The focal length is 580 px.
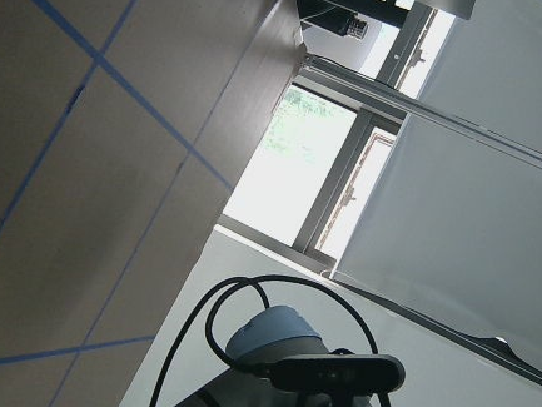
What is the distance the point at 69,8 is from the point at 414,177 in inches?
84.79

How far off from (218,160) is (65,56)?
60.2 centimetres

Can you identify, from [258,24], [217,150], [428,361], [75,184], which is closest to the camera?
[75,184]

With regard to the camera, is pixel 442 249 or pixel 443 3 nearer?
pixel 443 3

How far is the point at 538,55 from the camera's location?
263.7cm

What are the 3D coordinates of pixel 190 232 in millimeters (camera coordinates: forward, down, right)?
(1256, 61, -170)

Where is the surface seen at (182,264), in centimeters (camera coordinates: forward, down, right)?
(129.0, 13.4, -19.4)

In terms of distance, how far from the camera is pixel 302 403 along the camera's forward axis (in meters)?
0.40

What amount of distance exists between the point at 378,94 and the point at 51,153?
90.7cm

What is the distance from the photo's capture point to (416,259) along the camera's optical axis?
8.287ft

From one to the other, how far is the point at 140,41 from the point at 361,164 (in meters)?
2.18

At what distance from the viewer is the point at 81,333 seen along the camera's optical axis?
3.216 ft

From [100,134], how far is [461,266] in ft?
6.76

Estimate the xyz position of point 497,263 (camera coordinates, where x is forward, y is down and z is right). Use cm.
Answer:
(246.7, 26.0, 98.0)

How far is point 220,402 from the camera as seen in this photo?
0.49 m

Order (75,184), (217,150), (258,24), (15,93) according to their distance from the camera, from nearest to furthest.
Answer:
(15,93) < (75,184) < (258,24) < (217,150)

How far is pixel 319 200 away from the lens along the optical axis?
280.3 cm

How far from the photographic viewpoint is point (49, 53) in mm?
593

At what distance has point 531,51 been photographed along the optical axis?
8.676ft

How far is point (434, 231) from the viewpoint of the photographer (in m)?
2.53

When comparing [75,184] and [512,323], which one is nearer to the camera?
[75,184]

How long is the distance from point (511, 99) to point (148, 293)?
82.69 inches

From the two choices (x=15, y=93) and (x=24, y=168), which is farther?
(x=24, y=168)
